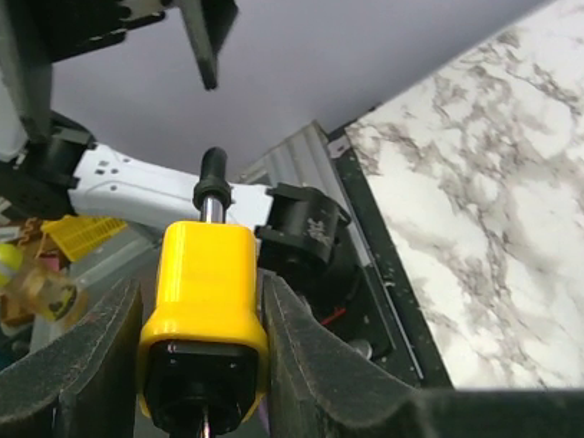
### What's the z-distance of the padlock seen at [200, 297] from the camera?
12 cm

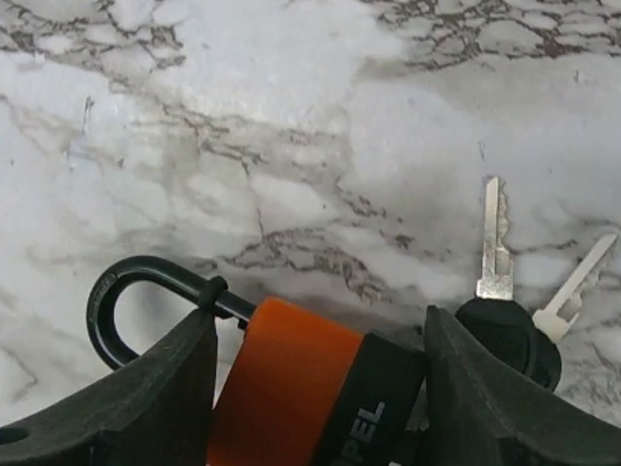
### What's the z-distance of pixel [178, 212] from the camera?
17 cm

